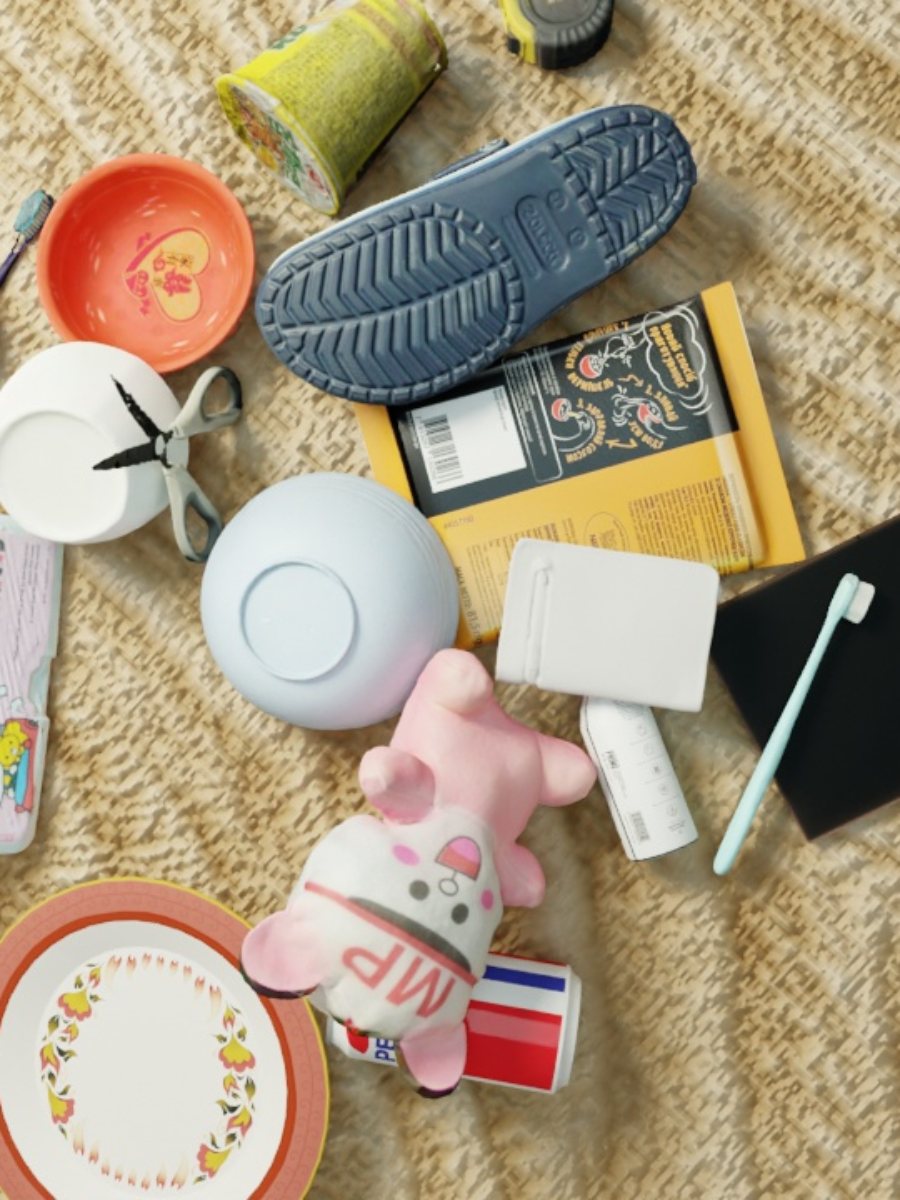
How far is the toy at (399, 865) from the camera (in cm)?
80.3
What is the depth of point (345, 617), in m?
0.812
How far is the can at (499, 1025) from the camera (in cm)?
84.7
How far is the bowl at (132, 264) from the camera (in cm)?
90.0
